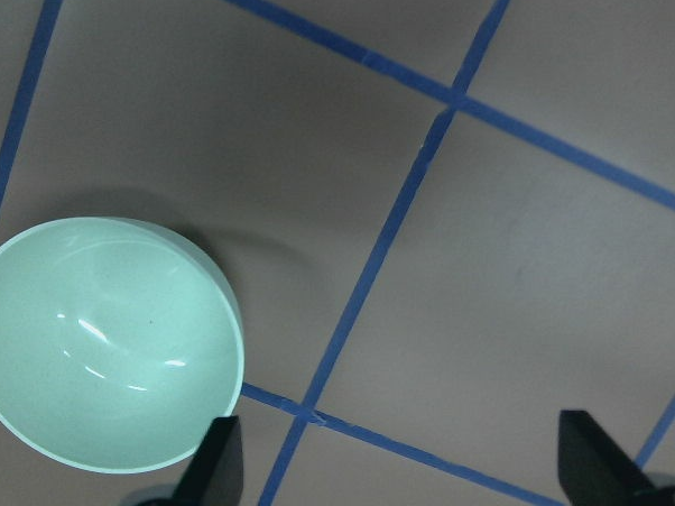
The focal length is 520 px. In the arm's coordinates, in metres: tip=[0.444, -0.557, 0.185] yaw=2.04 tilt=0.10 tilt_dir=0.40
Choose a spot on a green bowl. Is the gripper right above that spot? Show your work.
Green bowl: pixel (108, 343)
Spot straight below the gripper: (378, 268)
Error right in the picture ≈ -0.176 m
Error up in the picture ≈ -0.043 m
Picture right, in the arm's axes = (cos(yaw), sin(yaw)) = (cos(2.04), sin(2.04)) = (-0.452, 0.892)
Picture up, in the arm's axes = (-sin(yaw), cos(yaw)) = (-0.892, -0.452)
Move = error right × picture right + error up × picture up = -0.176 × (-0.452, 0.892) + (-0.043) × (-0.892, -0.452) = (0.118, -0.138) m
Target = tip + move = (0.444, -0.557) + (0.118, -0.138) = (0.562, -0.695) m
Distance to move = √(0.118² + (-0.138)²) = 0.182 m
Lined up (within 0.02 m)? 0.182 ≥ 0.02, so no
